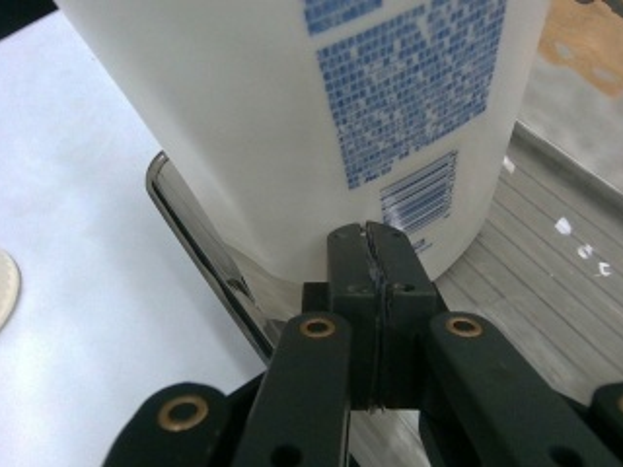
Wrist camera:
Query: Tell me the distance from the viewpoint to the spot at pixel (586, 250). In mm, please.
Result: 165
Query: Measure the straight-line distance from the spot at pixel (146, 386) to the spot at pixel (125, 337). In mm, please.
Result: 24
Query: What's the z-distance of the spot at pixel (614, 351) from the camera? In mm, please.
Result: 147
Query: the spot at pixel (347, 300) further than 50 millimetres from cam
Result: Yes
Query: Between the spot at pixel (586, 250) and the spot at pixel (608, 312), how far is it? In mm, please.
Result: 26
Query: Check which of the spot at pixel (608, 312) and the spot at pixel (125, 337) is farther from the camera.
Result: spot at pixel (125, 337)
Query: Is the spot at pixel (53, 104) at a shallower depth than the spot at pixel (146, 386)?
Result: No
